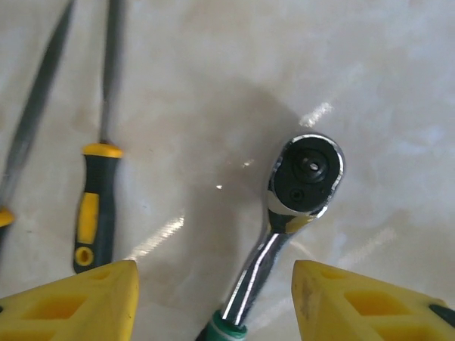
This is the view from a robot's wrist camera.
left/right shift for the wrench @ (289,220) ... 29 millimeters right.
the wrench @ (289,220) along-axis offset from fingertips ... 25 millimeters.
